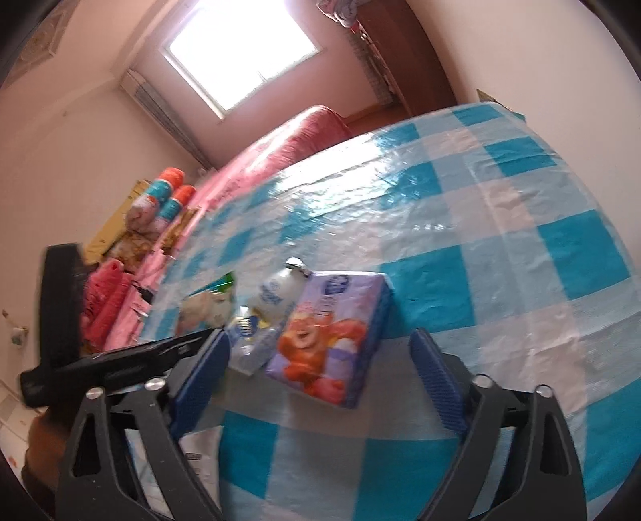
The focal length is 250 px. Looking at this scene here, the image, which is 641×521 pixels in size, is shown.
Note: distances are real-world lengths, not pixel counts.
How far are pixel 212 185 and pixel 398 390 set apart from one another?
6.110ft

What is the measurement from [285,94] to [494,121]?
2628 mm

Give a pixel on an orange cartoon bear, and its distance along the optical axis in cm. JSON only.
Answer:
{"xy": [333, 337], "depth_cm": 12.1}

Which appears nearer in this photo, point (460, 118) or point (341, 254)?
point (341, 254)

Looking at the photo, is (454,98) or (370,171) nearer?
(370,171)

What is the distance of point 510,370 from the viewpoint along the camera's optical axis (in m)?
0.08

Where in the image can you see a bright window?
[240,52]

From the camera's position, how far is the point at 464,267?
0.426 ft

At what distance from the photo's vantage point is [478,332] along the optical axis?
4.09 inches

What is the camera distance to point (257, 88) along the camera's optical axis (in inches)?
83.14

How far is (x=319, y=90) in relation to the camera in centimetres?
207.8

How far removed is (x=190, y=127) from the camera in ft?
8.13

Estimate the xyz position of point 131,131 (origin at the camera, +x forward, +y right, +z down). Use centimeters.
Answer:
(206.9, -242.0, -169.0)

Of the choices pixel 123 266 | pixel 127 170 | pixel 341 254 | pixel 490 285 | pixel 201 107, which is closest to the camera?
pixel 490 285

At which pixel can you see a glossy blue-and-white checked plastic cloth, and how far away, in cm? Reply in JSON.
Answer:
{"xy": [501, 249], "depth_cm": 12.1}

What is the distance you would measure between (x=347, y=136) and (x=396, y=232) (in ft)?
5.14

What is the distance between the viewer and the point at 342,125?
1.50 meters

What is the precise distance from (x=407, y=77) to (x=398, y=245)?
1.44 meters

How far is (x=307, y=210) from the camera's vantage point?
0.881 feet

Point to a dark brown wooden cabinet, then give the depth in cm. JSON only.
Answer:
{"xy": [401, 64], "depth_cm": 99.1}

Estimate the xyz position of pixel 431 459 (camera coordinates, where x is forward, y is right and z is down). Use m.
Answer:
(0.078, 0.050, 0.088)
